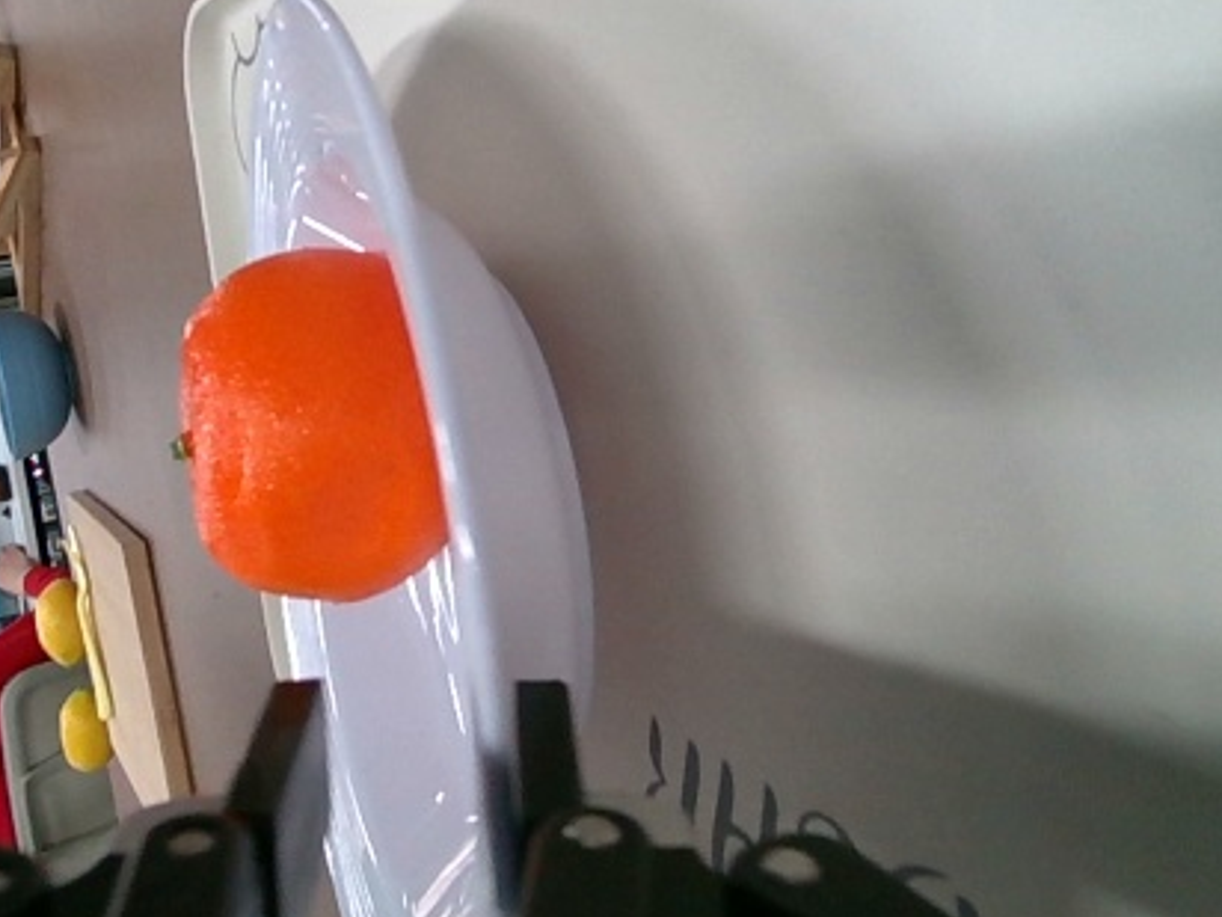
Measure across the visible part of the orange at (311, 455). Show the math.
Physical size ≈ 6.5 cm
Edges: (275, 257), (338, 601)
Size in pixels = sqrt((338 - 275)^2 + (601 - 257)^2) = 350 px
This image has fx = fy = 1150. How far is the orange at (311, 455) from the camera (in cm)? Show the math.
Depth = focal length * physical size / size in pixels = 1150 * 6.5 / 350 = 21.4 cm
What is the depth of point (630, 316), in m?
0.21
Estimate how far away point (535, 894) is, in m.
0.11
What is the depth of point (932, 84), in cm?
14.0
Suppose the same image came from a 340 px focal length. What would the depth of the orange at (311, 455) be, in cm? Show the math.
Depth = focal length * physical size / size in pixels = 340 * 6.5 / 350 = 6.3 cm
